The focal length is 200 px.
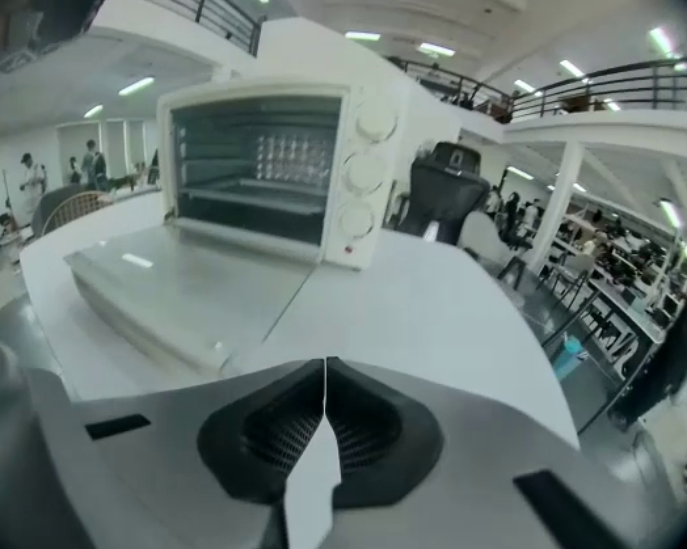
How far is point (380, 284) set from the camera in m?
0.318

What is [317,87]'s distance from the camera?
18.5cm

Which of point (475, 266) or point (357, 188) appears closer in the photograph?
point (357, 188)

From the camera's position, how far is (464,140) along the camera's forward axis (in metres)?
3.969

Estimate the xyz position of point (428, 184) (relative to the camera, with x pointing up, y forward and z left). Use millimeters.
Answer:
(582, 1179, -562)

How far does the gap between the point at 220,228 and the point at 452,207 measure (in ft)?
4.429

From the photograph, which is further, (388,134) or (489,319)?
(489,319)

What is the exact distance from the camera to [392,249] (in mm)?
452

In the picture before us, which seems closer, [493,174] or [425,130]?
[425,130]

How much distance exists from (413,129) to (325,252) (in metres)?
3.822

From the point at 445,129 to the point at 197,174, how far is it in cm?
407.4

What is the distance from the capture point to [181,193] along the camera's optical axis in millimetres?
313

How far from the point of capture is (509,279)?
3.799 ft

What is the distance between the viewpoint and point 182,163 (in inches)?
11.42

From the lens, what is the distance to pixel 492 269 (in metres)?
1.217

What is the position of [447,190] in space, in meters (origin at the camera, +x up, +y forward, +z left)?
(0.527, 1.142, -0.677)

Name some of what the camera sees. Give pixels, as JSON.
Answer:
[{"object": "toaster oven", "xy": [266, 177]}]

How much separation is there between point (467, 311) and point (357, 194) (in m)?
0.249
